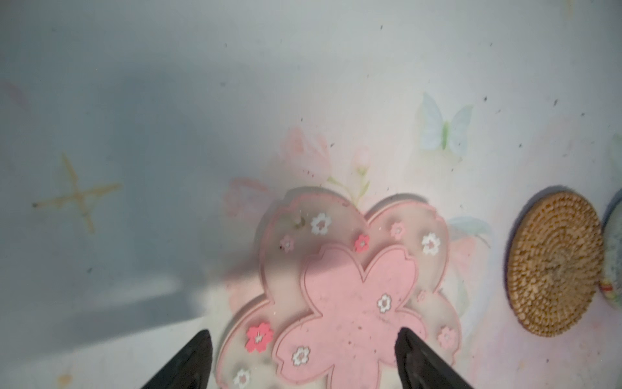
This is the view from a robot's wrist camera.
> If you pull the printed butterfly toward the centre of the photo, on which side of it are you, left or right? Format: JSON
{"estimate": "left"}
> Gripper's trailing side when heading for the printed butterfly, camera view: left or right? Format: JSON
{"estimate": "left"}
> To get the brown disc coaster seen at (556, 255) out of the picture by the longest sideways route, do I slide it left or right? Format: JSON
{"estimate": "left"}
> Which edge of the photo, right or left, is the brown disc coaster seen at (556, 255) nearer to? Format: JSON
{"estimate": "right"}
